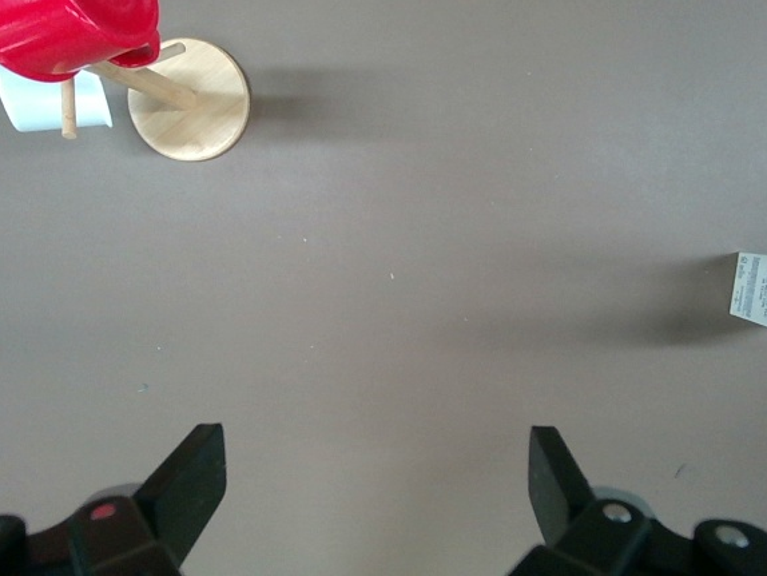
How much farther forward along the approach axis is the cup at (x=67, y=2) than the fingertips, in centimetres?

10.2 cm

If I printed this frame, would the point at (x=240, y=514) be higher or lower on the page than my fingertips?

Lower

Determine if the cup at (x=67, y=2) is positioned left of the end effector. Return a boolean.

True

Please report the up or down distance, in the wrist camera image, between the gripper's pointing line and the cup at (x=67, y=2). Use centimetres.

Up by 18.0 cm

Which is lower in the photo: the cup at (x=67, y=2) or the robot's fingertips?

The robot's fingertips

